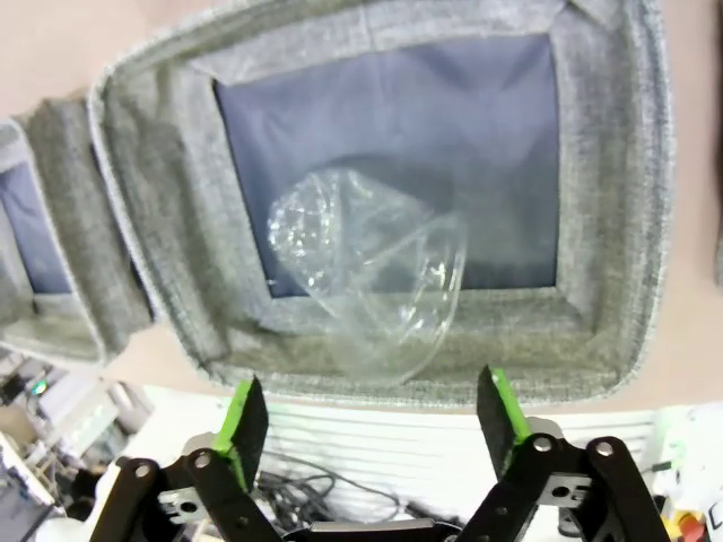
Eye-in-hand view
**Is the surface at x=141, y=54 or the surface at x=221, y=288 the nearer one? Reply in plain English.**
In the depth comparison of the surface at x=141, y=54 and the surface at x=221, y=288, the closer one is the surface at x=141, y=54.

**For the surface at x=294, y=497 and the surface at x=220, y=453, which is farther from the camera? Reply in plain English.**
In terms of distance to the camera, between the surface at x=294, y=497 and the surface at x=220, y=453 the larger belongs to the surface at x=294, y=497.

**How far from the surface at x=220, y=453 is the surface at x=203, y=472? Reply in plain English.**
Between the surface at x=203, y=472 and the surface at x=220, y=453, the distance is 9 millimetres.

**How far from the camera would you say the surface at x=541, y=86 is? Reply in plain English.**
In camera coordinates, the surface at x=541, y=86 has a depth of 194 millimetres.

